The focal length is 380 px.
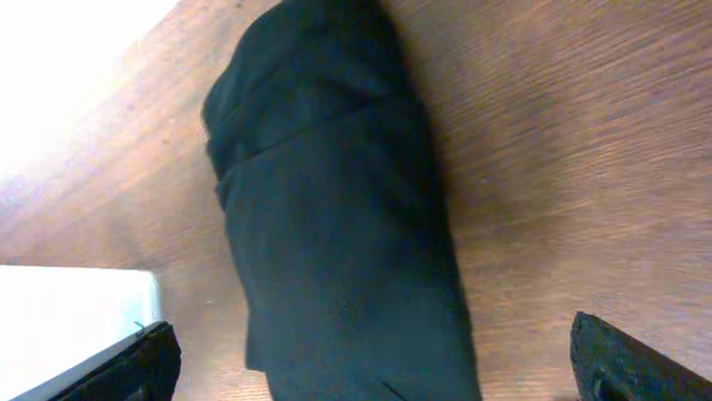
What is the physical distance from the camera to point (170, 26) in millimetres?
363

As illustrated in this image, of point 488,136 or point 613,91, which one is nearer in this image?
point 613,91

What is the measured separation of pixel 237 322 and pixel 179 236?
9.8 cm

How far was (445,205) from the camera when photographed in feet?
0.642

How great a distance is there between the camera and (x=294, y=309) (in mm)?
196

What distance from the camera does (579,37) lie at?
0.172 metres

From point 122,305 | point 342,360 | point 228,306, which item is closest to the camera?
point 342,360

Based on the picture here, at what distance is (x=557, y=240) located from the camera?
168mm

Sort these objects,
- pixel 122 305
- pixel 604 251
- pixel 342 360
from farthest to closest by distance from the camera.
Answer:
pixel 122 305, pixel 342 360, pixel 604 251

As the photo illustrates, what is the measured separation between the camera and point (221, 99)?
25.2 cm

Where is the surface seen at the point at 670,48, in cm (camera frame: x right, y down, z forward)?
(12.9, -6.2, 15.4)

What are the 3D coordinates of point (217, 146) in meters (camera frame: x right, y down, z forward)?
(-0.091, -0.036, 0.254)

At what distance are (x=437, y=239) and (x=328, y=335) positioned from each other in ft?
0.232

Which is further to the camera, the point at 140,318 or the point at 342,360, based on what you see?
the point at 140,318

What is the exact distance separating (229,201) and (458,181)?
138 mm

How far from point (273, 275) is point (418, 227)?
0.084 m

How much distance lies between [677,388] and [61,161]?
582 millimetres

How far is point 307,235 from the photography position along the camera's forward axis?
7.69 inches

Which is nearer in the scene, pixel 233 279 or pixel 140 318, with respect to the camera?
pixel 233 279

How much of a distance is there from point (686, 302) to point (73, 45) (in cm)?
54.2

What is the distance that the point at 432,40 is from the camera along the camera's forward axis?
212mm

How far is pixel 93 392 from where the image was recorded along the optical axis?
0.219 ft

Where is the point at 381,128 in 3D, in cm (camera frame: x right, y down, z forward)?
(1.3, -3.5, 18.8)
